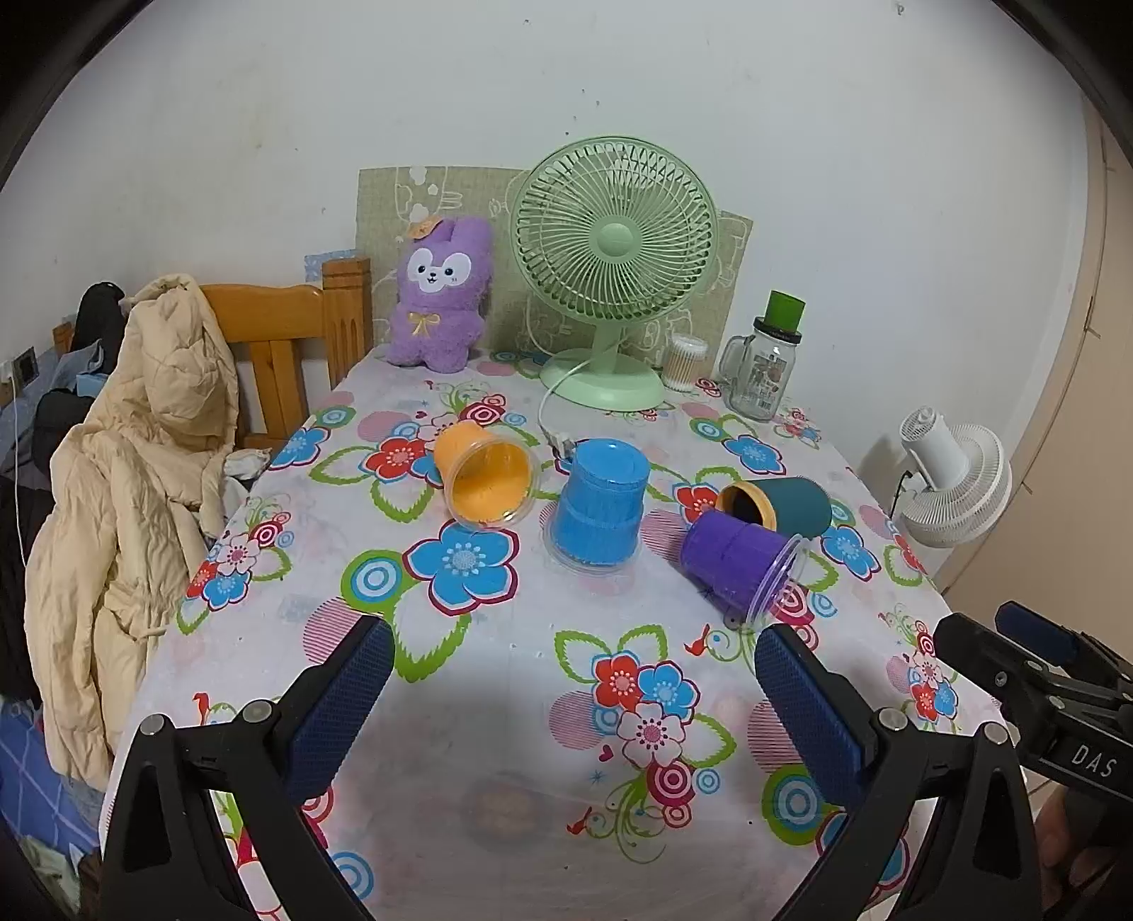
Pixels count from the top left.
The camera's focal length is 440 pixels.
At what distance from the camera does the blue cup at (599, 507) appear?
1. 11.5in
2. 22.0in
1
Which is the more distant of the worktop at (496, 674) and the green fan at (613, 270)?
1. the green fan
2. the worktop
1
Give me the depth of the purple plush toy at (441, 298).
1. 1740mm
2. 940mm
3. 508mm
3
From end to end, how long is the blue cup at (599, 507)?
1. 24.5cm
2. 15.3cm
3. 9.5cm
3
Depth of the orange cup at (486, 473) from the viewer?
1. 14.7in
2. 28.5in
1
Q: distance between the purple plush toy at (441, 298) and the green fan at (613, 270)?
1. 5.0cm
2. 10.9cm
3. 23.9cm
3
